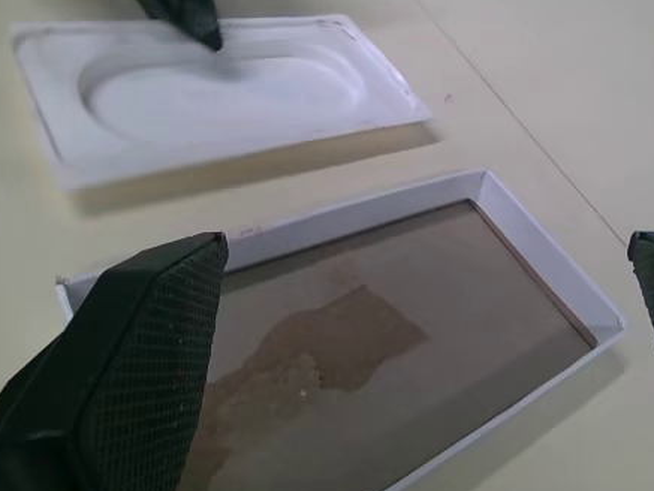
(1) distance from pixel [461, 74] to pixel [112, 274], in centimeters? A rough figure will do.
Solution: Around 32 cm, point to point.
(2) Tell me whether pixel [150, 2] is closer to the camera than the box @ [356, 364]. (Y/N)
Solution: N
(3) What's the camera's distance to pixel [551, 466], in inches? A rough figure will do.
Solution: The camera is 8 in from pixel [551, 466].
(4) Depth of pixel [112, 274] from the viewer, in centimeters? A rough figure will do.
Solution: 8 cm.
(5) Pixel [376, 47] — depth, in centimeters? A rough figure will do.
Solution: It's roughly 33 cm from the lens.
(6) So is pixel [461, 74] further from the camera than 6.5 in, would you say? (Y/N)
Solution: Y
